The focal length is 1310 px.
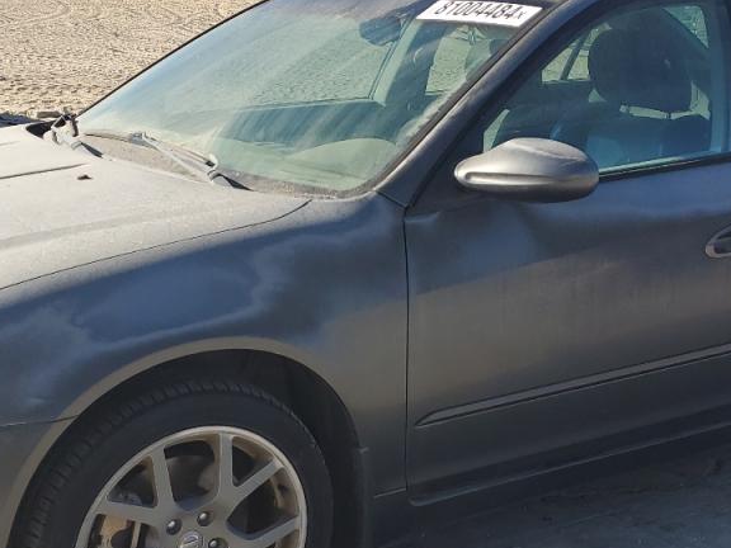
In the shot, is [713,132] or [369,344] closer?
[369,344]

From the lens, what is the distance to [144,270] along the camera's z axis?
277 centimetres

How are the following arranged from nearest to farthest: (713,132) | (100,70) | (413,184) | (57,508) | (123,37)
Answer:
(57,508) → (413,184) → (713,132) → (100,70) → (123,37)

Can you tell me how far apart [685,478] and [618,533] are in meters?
0.54

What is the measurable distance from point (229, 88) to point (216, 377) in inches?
48.3

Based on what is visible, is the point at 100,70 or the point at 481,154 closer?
the point at 481,154

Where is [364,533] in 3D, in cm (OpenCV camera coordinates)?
(0, 63, 313)

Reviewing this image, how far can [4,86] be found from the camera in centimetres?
1327

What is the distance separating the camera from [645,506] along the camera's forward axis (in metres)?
4.02

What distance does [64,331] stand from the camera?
262 centimetres

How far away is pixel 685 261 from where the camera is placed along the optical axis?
11.7 ft

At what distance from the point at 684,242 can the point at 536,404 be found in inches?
24.7

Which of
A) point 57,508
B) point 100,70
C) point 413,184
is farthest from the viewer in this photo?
point 100,70

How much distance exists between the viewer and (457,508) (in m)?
3.30

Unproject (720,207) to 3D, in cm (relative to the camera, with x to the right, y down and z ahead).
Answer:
(97, -18, 366)

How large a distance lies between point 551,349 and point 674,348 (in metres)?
0.46

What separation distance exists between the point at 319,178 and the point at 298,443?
690mm

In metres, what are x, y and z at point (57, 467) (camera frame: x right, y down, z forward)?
(-0.62, 0.39, 2.61)

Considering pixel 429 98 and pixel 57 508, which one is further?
pixel 429 98

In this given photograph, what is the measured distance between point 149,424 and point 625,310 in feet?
4.58

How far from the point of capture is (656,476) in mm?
4273

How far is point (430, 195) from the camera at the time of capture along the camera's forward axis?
3156mm

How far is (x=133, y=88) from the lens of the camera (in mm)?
4139
